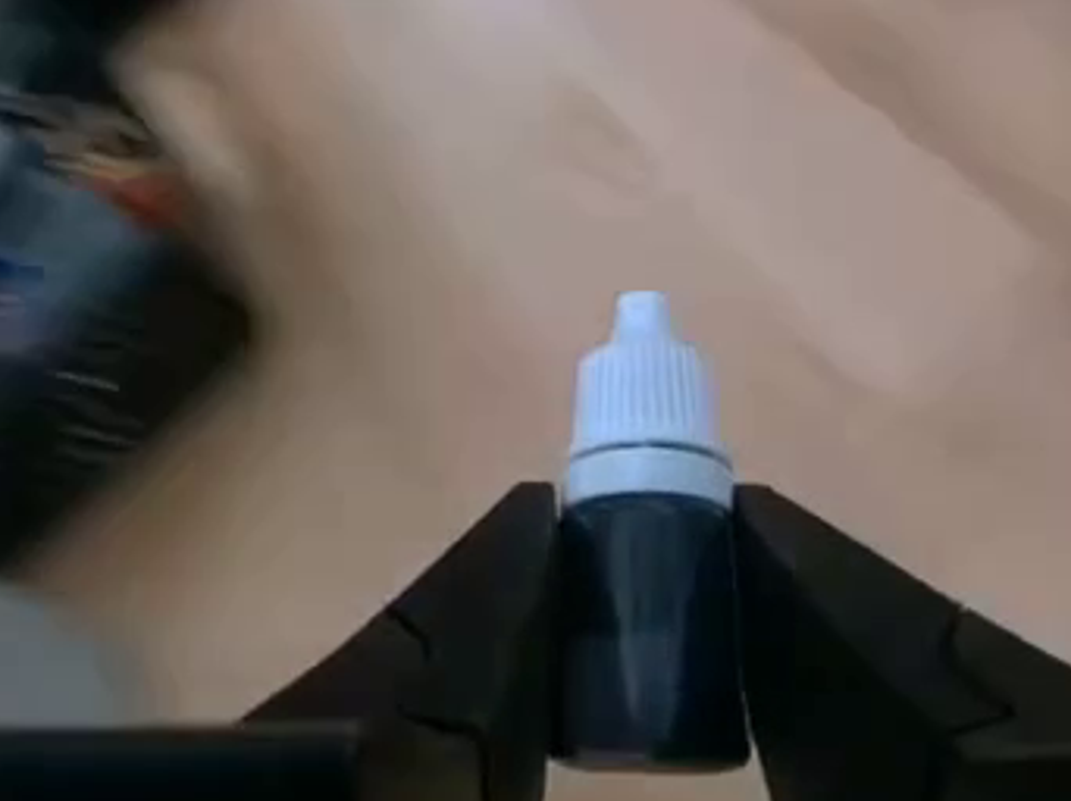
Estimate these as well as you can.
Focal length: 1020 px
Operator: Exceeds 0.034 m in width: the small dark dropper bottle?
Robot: no
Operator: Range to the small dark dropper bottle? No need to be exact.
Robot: 0.09 m
